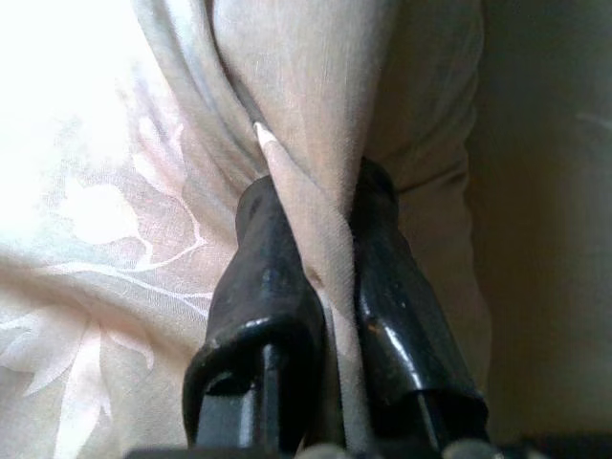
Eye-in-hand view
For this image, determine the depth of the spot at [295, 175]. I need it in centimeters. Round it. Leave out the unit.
6
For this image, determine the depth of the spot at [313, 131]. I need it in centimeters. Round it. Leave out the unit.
7
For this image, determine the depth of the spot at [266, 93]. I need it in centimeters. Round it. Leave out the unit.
8
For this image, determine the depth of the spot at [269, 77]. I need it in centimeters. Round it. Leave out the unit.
8
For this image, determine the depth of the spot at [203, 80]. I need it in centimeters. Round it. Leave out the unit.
9
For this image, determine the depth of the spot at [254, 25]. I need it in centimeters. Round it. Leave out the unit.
8
